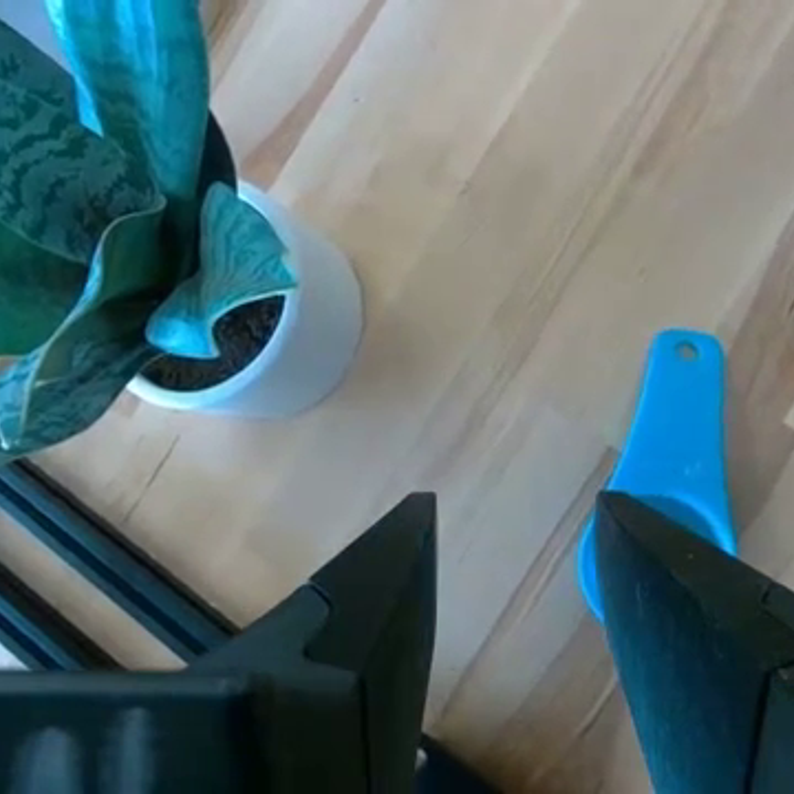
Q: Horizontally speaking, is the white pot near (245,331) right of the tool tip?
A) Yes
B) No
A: B) No
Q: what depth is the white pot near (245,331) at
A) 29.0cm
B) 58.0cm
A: A) 29.0cm
